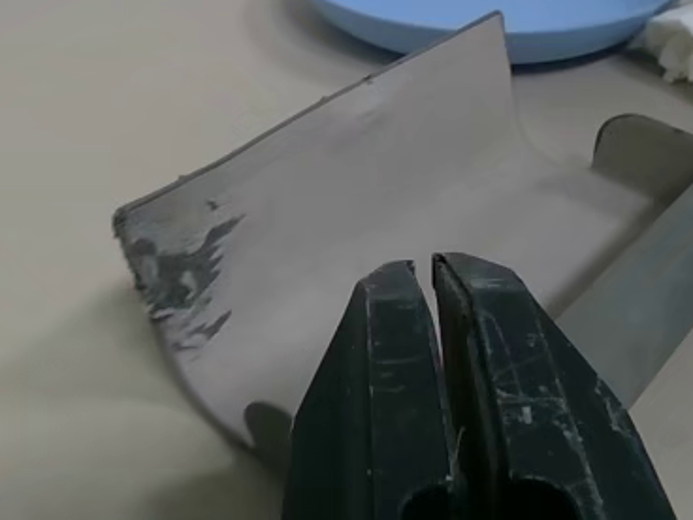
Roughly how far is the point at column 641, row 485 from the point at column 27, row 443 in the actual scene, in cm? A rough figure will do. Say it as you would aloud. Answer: fourteen centimetres
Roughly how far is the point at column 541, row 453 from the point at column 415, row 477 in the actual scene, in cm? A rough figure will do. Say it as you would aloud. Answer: one centimetre
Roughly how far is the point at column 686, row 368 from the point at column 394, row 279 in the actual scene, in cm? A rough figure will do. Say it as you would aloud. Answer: eleven centimetres
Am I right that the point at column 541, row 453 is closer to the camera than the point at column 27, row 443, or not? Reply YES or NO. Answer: YES
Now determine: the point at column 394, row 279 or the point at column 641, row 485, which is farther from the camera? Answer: the point at column 394, row 279
